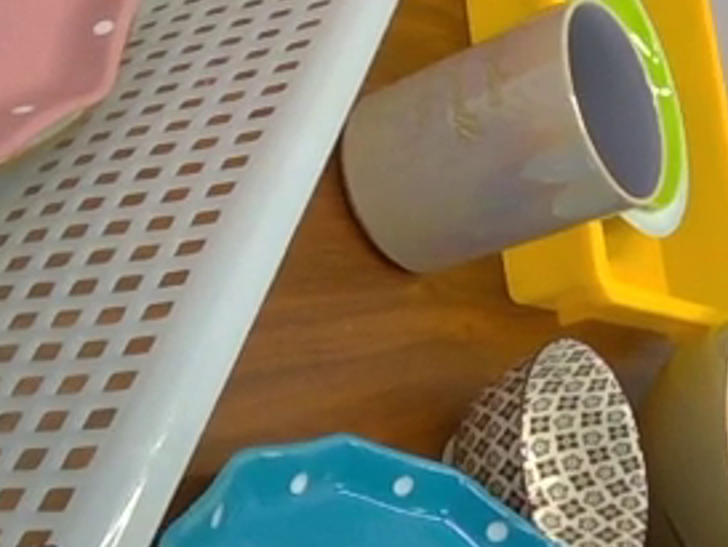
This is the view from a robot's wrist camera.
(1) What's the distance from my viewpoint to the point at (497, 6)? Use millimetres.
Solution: 570 millimeters
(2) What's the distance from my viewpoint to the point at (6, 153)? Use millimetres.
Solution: 274 millimeters
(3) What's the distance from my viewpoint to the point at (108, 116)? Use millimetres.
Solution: 324 millimeters
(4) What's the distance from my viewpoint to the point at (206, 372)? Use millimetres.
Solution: 229 millimeters
